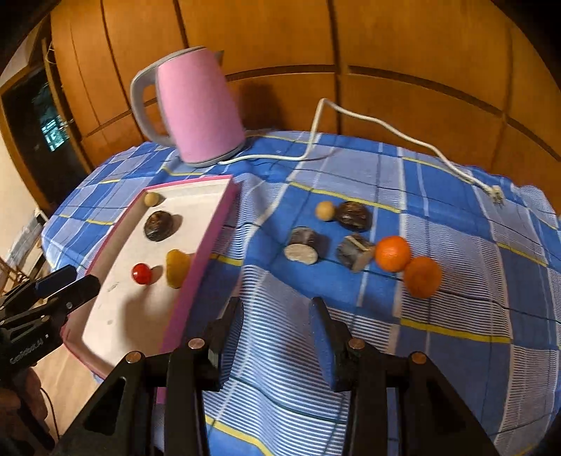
**In the actual world, the spot at pixel column 363, row 175 is how far from the dark fruit at column 353, row 216?
a: 427 mm
b: 229 mm
c: 123 mm**
c: 123 mm

**Compute the norm of the vector from the spot at pixel column 387, row 234 to the blue checked cloth at column 456, row 210.
a: 531 mm
b: 147 mm
c: 280 mm
d: 1009 mm**
b: 147 mm

**Please tell me whether the dark fruit at column 353, row 216 or the spot at pixel column 250, row 289 is farther from the camera.
a: the spot at pixel column 250, row 289
b: the dark fruit at column 353, row 216**
b: the dark fruit at column 353, row 216

**Which sits in front relative to the camera, the spot at pixel column 387, row 234 or the spot at pixel column 363, row 175?
a: the spot at pixel column 363, row 175
b: the spot at pixel column 387, row 234**
b: the spot at pixel column 387, row 234

**Guess how far the blue checked cloth at column 456, row 210 is from the lens.
a: 802 mm
b: 443 mm
c: 244 mm**
c: 244 mm

**Length of the straight line joining the spot at pixel column 182, row 80 and the spot at pixel column 250, row 289?
a: 362 mm
b: 255 mm
c: 514 mm**
a: 362 mm

